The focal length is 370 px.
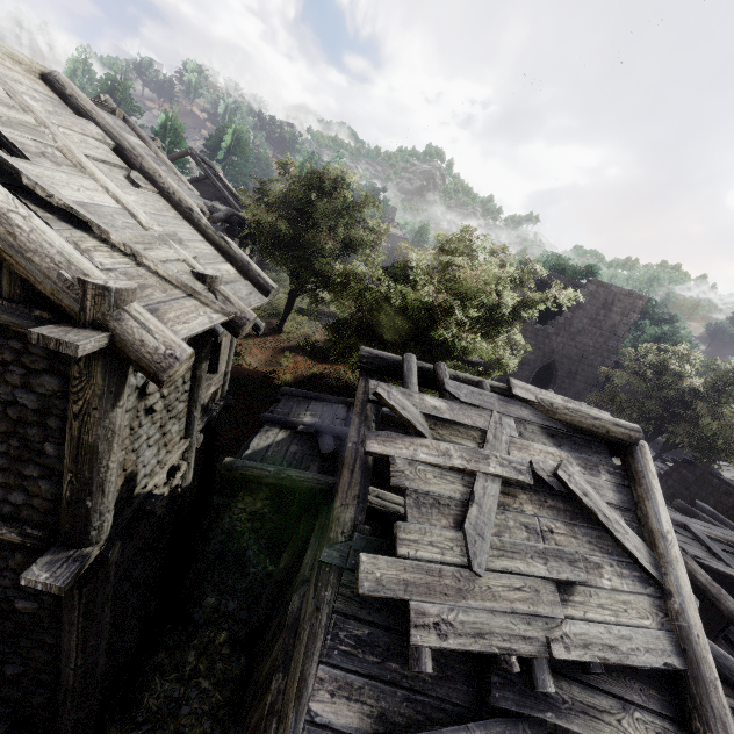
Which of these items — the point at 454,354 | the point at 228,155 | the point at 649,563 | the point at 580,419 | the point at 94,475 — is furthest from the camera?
the point at 228,155

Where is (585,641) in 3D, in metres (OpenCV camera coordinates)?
(2.51, 3.15, 4.26)

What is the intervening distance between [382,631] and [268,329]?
788 inches

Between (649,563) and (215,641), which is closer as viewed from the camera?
(649,563)

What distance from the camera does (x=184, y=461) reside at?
23.0ft

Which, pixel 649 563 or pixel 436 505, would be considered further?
pixel 649 563

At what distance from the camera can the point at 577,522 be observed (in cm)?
534

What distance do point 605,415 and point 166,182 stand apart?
997 centimetres

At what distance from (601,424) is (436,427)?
10.5ft

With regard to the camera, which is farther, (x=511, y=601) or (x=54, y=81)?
(x=54, y=81)

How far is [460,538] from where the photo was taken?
14.6 feet

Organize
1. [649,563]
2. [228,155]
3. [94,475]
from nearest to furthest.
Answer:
[94,475] < [649,563] < [228,155]

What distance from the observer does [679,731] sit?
4.33 metres

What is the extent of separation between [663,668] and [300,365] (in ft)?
56.8

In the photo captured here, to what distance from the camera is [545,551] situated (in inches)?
186

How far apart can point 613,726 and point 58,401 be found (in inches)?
289

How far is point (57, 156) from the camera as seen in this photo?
228 inches

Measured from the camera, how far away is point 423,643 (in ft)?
12.1

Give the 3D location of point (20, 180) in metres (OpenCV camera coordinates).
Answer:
(-4.00, -2.15, 4.30)

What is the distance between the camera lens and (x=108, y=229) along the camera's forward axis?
5089 mm

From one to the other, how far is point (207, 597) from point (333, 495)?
4918 millimetres

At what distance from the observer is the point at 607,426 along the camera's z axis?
6.42 meters

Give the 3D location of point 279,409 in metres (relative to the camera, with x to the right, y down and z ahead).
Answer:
(-2.50, 1.21, 10.60)
